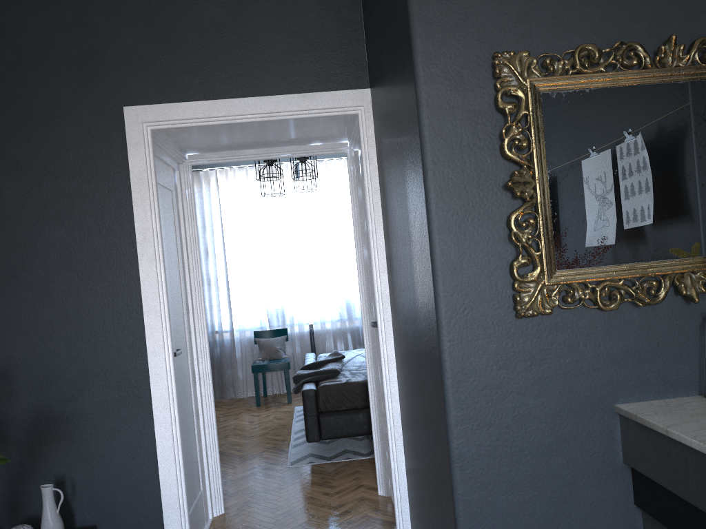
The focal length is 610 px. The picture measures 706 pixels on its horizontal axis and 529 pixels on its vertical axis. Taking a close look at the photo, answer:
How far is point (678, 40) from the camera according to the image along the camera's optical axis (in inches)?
71.6

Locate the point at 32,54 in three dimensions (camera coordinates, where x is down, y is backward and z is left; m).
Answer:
(-1.01, -2.80, 1.47)

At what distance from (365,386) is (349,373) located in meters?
0.26

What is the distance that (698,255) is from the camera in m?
1.80

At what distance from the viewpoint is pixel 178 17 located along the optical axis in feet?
9.32

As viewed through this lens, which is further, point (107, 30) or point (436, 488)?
point (107, 30)

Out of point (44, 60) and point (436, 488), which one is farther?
point (44, 60)

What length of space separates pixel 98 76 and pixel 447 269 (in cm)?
199

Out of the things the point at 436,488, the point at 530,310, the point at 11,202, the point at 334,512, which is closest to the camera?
the point at 530,310

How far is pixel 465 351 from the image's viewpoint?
1.78m

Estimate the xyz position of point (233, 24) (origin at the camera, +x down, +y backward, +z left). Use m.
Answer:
(-1.17, -2.86, 0.56)

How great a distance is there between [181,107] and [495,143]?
1625 millimetres

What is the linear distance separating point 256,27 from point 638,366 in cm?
220

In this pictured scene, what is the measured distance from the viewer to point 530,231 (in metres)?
1.76

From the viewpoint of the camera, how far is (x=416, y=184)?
191 cm

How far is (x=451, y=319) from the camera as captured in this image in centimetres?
178

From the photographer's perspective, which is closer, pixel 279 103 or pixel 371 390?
pixel 279 103

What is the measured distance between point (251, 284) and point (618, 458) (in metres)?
5.91

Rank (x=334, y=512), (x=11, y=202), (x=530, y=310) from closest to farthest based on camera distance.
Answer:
(x=530, y=310), (x=11, y=202), (x=334, y=512)

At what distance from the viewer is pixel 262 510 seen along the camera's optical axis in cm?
379

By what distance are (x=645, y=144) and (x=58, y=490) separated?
2583mm

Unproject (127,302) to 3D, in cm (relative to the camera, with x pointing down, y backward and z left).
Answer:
(13, -283, 104)

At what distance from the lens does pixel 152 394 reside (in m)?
2.81
